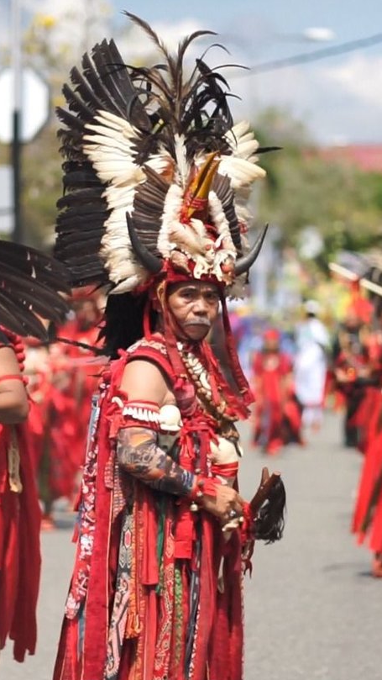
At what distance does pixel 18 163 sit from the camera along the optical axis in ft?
68.8

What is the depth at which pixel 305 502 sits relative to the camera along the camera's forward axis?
1528 cm

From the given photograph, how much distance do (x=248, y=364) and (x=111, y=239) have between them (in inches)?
959

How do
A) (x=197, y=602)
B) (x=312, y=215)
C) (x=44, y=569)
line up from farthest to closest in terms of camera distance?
(x=312, y=215)
(x=44, y=569)
(x=197, y=602)

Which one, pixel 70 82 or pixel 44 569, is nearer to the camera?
pixel 70 82

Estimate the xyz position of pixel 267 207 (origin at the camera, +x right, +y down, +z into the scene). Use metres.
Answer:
(2.80, -4.87, 62.63)

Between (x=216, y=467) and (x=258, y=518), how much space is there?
234 mm

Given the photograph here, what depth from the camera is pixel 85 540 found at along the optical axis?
537cm

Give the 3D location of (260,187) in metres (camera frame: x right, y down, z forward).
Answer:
(2.37, -5.19, 58.04)

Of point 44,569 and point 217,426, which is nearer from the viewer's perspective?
point 217,426

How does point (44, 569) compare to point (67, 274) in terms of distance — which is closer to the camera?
point (67, 274)

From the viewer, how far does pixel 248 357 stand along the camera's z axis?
28.1 meters

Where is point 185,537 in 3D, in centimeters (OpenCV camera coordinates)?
(-2, 61, 531)

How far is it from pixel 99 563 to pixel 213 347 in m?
1.13

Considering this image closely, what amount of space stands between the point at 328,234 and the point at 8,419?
48236mm

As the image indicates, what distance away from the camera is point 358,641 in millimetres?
8512

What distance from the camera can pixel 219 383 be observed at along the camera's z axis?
220 inches

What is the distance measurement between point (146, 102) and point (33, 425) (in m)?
6.42

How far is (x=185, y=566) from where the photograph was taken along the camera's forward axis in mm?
5335

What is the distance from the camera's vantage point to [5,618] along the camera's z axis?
20.2 ft

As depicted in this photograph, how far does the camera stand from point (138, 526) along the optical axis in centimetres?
529

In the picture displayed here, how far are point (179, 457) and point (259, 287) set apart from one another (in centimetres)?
4124

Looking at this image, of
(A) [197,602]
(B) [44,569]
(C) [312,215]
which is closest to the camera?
(A) [197,602]
